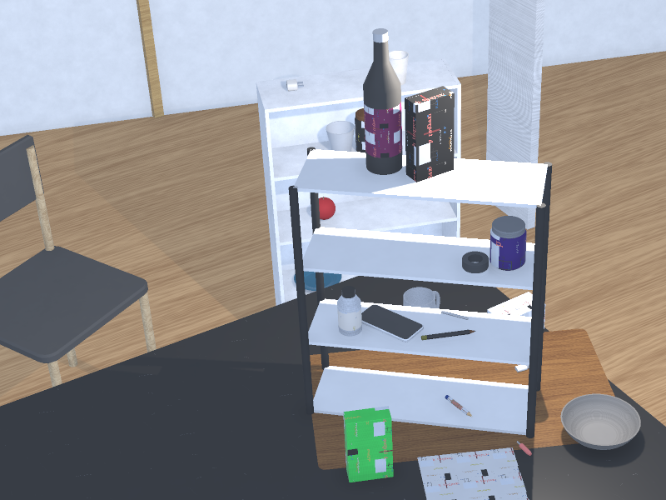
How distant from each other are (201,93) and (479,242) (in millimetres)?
3159

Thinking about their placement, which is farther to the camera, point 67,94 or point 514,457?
point 67,94

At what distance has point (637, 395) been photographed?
3988 millimetres

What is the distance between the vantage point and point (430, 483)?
8.951 ft

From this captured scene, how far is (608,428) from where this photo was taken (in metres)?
2.840

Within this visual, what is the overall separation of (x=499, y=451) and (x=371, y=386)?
0.357 metres

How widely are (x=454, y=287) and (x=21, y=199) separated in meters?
1.370

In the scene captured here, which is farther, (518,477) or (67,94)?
(67,94)

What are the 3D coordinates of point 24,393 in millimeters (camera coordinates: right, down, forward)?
(-995, 463, 4141)

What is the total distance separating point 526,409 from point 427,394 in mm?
229

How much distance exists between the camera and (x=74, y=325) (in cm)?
365.8

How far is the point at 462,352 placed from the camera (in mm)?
2771

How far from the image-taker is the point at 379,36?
8.189 feet

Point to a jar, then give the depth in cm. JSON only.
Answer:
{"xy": [508, 242], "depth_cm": 263.0}

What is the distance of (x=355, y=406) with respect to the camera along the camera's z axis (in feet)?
9.643

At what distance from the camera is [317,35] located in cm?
567.0

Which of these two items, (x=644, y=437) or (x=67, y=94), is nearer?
(x=644, y=437)

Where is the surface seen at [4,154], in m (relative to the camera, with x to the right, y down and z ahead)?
(-0.954, -0.277, 3.730)
